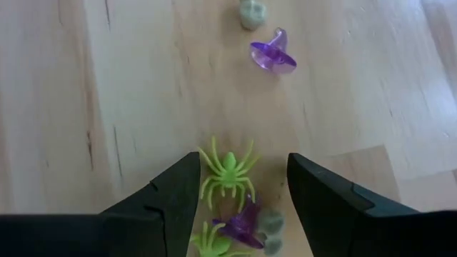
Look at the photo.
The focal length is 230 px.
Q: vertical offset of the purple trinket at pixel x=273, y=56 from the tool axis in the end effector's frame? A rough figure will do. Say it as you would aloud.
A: five centimetres up
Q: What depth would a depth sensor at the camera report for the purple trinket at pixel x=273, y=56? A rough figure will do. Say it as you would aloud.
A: twelve centimetres
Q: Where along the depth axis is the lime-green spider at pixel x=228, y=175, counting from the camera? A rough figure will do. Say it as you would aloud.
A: ten centimetres
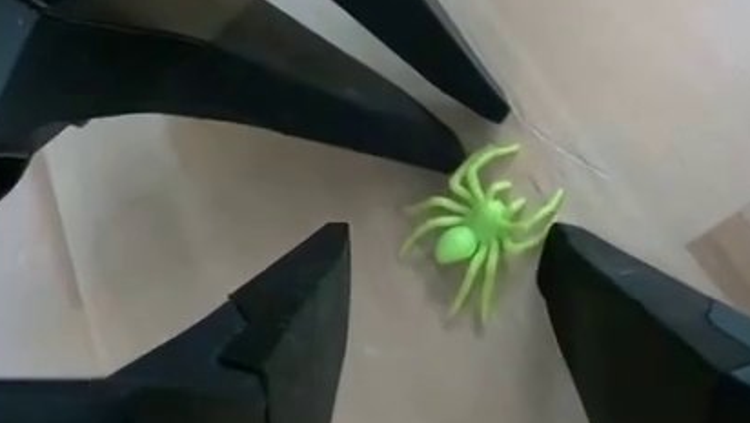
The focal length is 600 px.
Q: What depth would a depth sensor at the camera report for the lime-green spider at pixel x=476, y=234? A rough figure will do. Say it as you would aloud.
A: eleven centimetres
